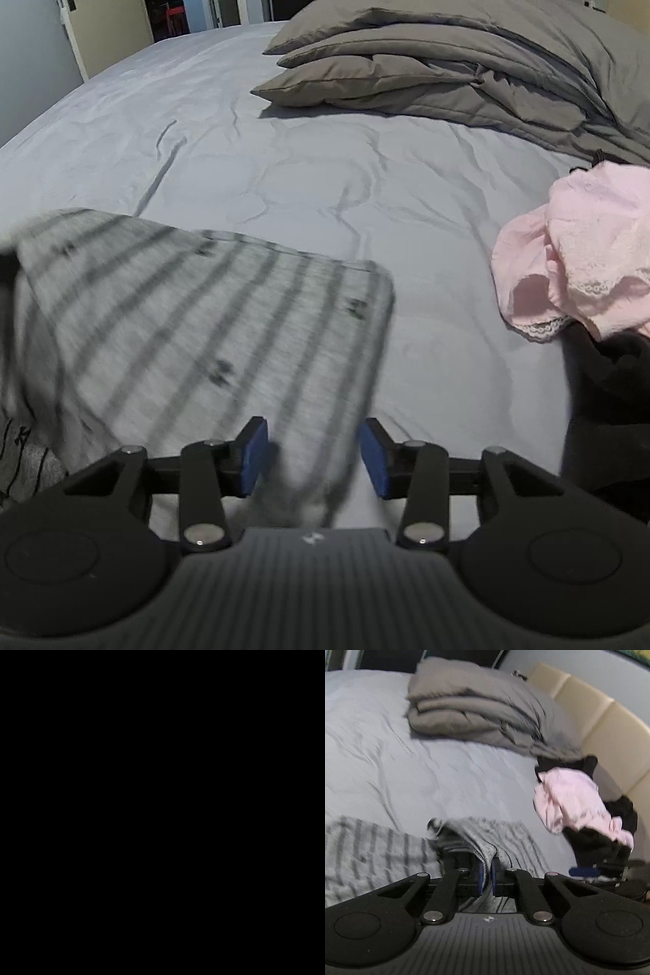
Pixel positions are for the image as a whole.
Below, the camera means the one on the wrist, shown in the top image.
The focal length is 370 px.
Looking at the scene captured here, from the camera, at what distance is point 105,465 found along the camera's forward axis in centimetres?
7.2

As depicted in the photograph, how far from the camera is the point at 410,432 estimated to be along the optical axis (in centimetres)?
23.2

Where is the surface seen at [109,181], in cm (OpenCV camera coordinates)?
(-29.9, -20.4, 43.2)

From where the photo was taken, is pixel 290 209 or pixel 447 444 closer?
pixel 447 444

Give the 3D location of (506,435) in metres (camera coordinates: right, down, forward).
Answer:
(0.124, 0.074, 0.226)

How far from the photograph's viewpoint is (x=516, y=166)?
1.393 ft

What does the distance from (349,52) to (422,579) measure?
61.9 centimetres

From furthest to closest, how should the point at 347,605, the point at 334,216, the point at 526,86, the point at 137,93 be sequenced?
the point at 137,93 > the point at 526,86 > the point at 334,216 > the point at 347,605

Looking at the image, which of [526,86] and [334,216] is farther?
[526,86]

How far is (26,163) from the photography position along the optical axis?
0.547 metres

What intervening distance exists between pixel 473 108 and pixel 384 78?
14.3cm

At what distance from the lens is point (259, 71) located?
658mm

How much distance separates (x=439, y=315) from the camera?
0.287 metres

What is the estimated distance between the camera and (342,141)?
45.6 cm

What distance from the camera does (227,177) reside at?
41.0cm

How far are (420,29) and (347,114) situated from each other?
195 millimetres

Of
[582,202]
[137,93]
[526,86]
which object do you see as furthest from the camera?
[137,93]

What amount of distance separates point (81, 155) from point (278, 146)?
0.373 m

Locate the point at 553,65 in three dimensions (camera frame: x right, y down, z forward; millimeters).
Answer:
(385, -438, 425)

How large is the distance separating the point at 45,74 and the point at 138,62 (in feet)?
3.331

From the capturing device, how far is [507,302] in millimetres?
273

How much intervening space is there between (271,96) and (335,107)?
0.340ft

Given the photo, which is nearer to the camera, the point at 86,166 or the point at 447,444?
the point at 447,444
